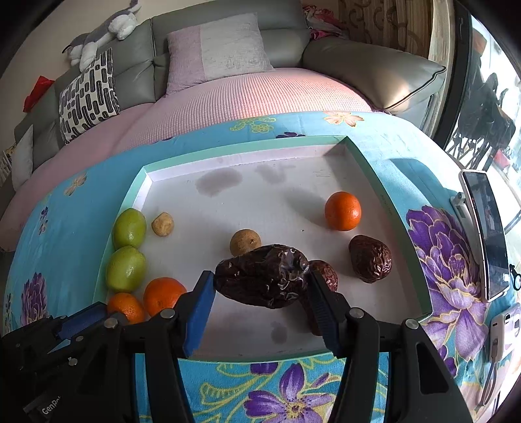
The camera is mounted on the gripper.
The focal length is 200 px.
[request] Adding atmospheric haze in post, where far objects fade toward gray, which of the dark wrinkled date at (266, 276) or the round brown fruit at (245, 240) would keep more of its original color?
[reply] the dark wrinkled date
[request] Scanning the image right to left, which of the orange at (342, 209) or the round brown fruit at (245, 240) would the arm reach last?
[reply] the round brown fruit
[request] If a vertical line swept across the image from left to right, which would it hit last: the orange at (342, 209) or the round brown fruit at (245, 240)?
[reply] the orange
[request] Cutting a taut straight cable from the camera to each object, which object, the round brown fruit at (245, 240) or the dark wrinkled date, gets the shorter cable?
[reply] the dark wrinkled date
